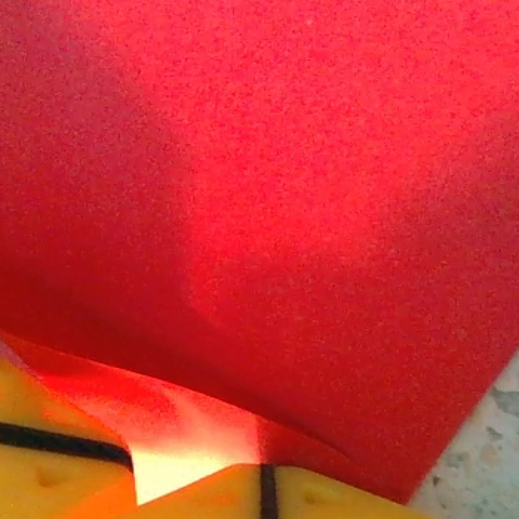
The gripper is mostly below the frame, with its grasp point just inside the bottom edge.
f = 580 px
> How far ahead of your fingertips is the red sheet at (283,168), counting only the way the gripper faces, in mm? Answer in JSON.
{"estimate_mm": 7}
